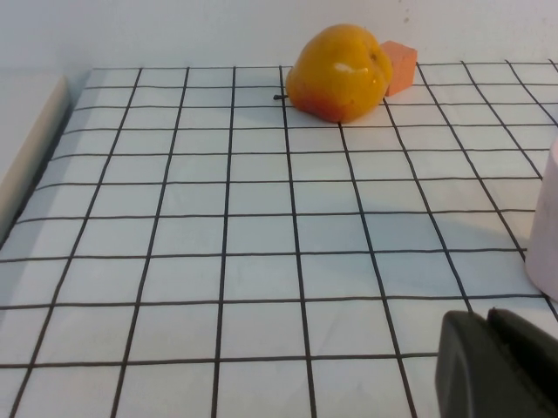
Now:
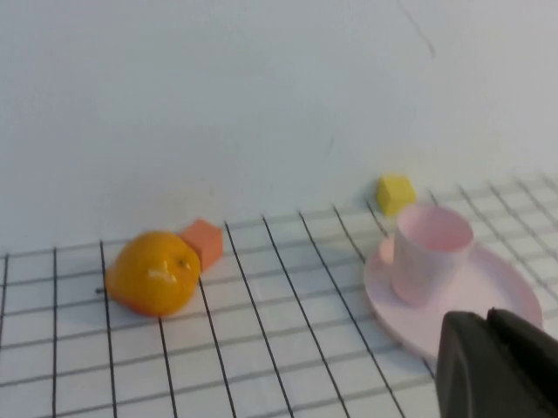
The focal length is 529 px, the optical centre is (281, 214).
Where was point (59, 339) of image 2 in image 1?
[235, 129]
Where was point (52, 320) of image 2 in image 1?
[229, 116]
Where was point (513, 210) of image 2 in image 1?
out of view
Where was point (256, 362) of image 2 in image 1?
[453, 168]
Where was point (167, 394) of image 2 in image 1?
[349, 180]
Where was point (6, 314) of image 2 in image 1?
[184, 107]
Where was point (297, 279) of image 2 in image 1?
[503, 110]
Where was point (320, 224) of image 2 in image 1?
[531, 71]
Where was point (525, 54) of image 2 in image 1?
out of view
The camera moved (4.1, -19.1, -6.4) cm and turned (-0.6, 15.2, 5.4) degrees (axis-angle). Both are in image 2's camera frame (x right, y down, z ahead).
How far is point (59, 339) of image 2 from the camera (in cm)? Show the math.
Same point in image 1: (235, 129)
Lens distortion: small
With the camera's turn undone = (235, 129) rotated by (0.6, -15.2, -5.4) degrees = (78, 130)
Parallax in y = 130 - 339 = -209 px
Pixels from centre = 130 - 214 = -84 px
Depth = (focal length × move down - pixels from centre × move ahead) / parallax = (529 × (-19.1) - (-84) × (-6.4)) / (-209) = (-10103.9 - 537.6) / (-209) = -10641.5 / (-209) = 50.9 cm
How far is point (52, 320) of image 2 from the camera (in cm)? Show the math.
Same point in image 1: (229, 116)
Lens distortion: small
With the camera's turn undone = (229, 116) rotated by (0.6, -15.2, -5.4) degrees = (70, 116)
Parallax in y = 116 - 320 = -204 px
Pixels from centre = 116 - 214 = -98 px
Depth = (focal length × move down - pixels from centre × move ahead) / parallax = (529 × (-19.1) - (-98) × (-6.4)) / (-204) = (-10103.9 - 627.2) / (-204) = -10731.1 / (-204) = 52.6 cm
